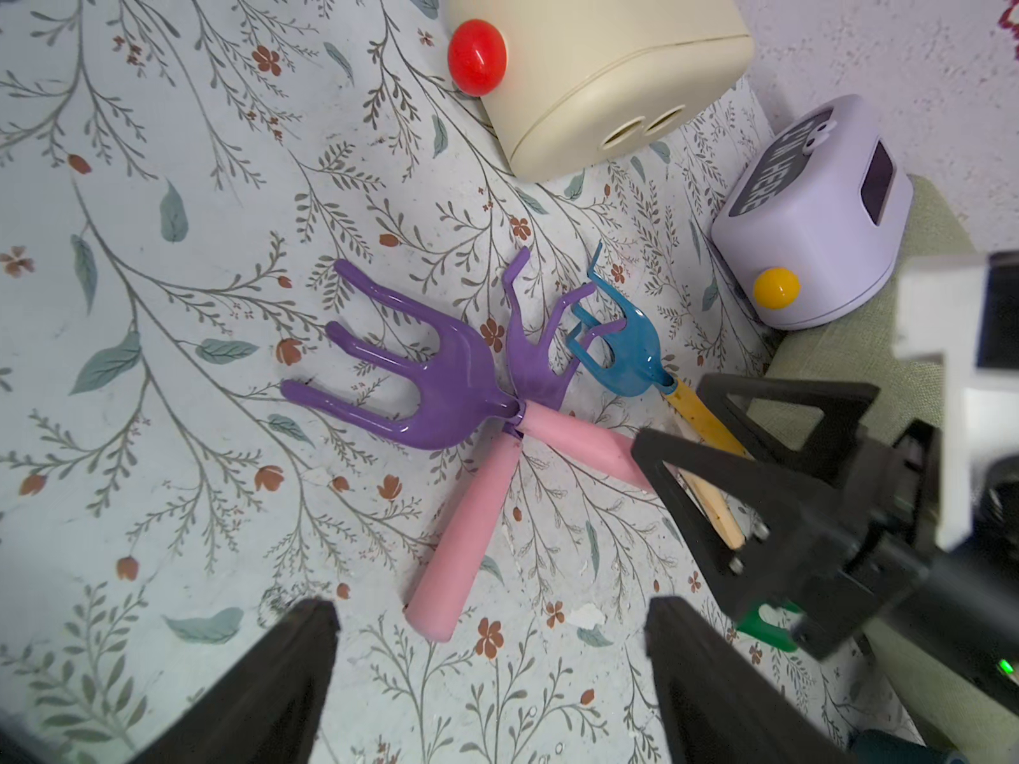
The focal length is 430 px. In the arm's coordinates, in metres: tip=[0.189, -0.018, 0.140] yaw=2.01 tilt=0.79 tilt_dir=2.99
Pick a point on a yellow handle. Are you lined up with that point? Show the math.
Yellow handle: pixel (682, 399)
Going straight down, the gripper lands at: (368, 531)
Gap right in the image ≈ 0.219 m
Gap up in the image ≈ 0.071 m
Image right, in the arm's axes = (cos(yaw), sin(yaw)) = (cos(2.01), sin(2.01)) = (-0.425, 0.905)
Image up, in the arm's axes = (-sin(yaw), cos(yaw)) = (-0.905, -0.425)
Move = gap right × image right + gap up × image up = 0.219 × (-0.425, 0.905) + 0.071 × (-0.905, -0.425) = (-0.157, 0.168) m
Target = tip + move = (0.189, -0.018) + (-0.157, 0.168) = (0.032, 0.150) m
Length of the move = √((-0.157)² + 0.168²) = 0.230 m
Lined up (within 0.02 m)? 0.230 ≥ 0.02, so no
